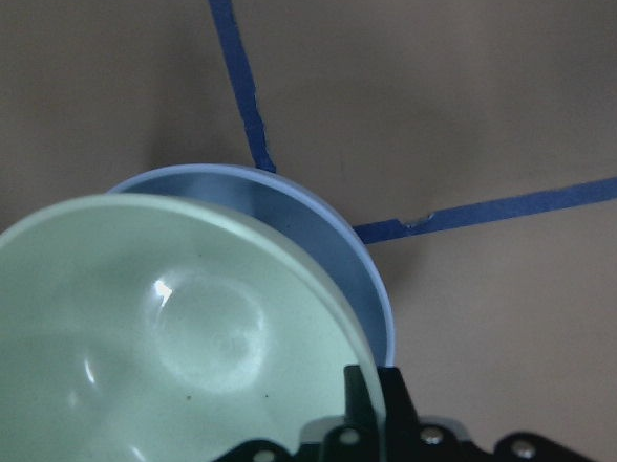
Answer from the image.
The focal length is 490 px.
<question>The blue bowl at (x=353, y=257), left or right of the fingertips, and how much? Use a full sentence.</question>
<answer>The arm's lateral step to align the jaws with the blue bowl at (x=353, y=257) is 0.005 m left.</answer>
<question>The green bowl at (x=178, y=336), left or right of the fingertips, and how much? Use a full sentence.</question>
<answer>The arm's lateral step to align the jaws with the green bowl at (x=178, y=336) is 0.078 m left.</answer>
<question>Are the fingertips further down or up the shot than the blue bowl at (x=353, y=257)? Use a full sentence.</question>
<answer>In the shot, the fingertips appear further down.</answer>
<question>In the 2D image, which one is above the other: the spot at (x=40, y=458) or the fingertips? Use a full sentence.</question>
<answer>The fingertips appear above the spot at (x=40, y=458) in the 2D image.</answer>
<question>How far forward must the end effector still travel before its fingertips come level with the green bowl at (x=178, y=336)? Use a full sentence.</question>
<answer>Measured along the approach axis, the fingertips are short of the green bowl at (x=178, y=336) by 0.043 m.</answer>
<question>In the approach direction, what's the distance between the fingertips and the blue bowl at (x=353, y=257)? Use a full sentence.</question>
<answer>Along the gripper's pointing direction, the blue bowl at (x=353, y=257) lies ahead of the fingertips by 0.060 m.</answer>
